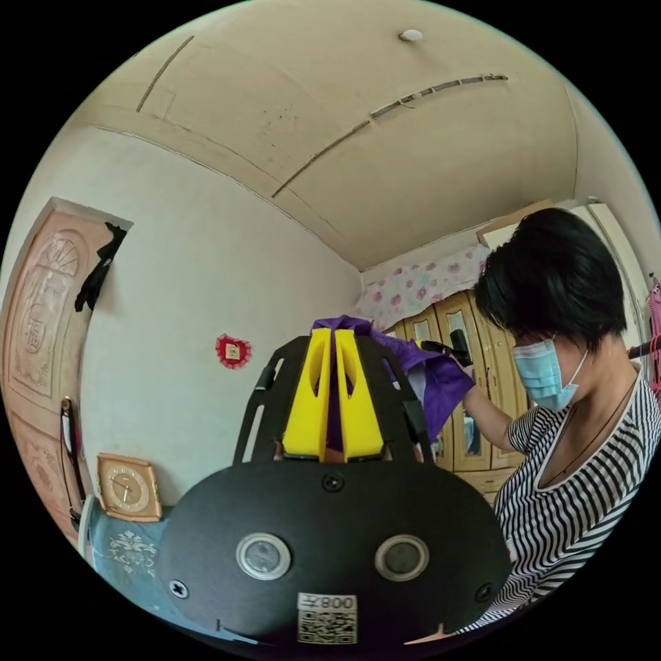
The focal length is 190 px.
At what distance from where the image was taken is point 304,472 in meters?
0.050

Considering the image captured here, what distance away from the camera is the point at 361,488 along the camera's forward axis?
4.6 cm

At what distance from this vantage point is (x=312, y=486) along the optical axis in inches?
1.81

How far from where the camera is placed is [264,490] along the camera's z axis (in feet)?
0.144

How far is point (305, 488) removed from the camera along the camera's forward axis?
45mm

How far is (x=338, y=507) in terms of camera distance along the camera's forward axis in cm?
4.1
